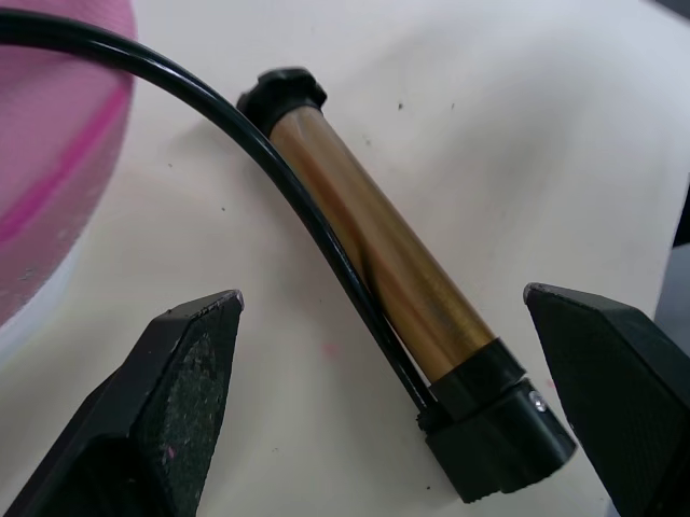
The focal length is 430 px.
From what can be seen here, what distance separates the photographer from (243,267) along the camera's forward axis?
0.563 feet

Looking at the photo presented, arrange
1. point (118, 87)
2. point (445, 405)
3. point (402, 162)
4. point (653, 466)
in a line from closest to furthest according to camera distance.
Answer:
1. point (653, 466)
2. point (118, 87)
3. point (445, 405)
4. point (402, 162)

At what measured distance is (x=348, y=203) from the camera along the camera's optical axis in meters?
0.163

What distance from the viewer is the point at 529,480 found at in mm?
124

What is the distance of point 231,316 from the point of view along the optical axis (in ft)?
0.306

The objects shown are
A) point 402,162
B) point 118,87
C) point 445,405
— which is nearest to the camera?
point 118,87

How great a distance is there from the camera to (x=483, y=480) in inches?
5.19

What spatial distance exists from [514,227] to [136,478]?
20.8 cm

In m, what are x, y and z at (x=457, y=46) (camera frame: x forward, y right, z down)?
(0.303, 0.081, -0.152)

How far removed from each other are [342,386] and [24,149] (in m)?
0.117

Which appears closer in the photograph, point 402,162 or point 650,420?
point 650,420

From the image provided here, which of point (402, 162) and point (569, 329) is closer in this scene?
point (569, 329)

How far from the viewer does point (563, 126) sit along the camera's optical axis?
0.927ft

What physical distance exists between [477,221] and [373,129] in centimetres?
7.5

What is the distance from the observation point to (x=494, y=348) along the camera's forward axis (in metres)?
0.135

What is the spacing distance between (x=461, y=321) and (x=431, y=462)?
5.3 centimetres

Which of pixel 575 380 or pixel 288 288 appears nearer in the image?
pixel 575 380

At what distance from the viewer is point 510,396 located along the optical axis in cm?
12.8

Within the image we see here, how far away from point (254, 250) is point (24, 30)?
10.5cm

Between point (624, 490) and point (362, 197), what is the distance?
0.394 ft

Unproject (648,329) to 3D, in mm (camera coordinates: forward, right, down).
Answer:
(69, 50, 12)

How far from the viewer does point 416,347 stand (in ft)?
0.464

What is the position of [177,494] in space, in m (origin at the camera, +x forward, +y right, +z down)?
(0.063, -0.025, 0.035)
